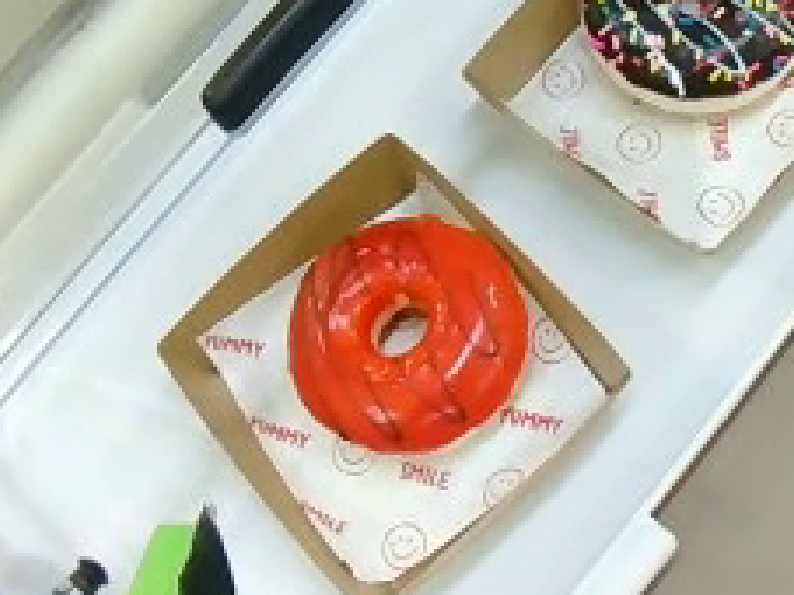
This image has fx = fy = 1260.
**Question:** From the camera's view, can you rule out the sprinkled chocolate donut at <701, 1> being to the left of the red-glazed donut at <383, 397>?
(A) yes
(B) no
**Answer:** (A)

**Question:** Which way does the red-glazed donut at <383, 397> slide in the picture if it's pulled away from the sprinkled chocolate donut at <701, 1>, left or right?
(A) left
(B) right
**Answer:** (A)

